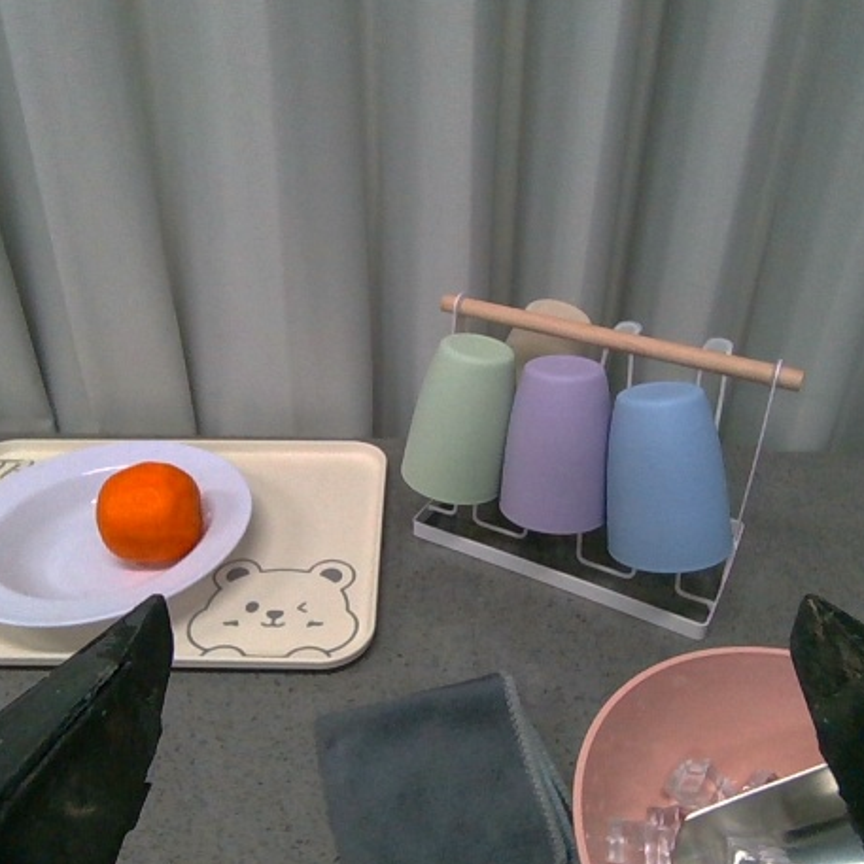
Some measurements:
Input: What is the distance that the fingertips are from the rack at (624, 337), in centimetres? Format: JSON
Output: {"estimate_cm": 44.3}
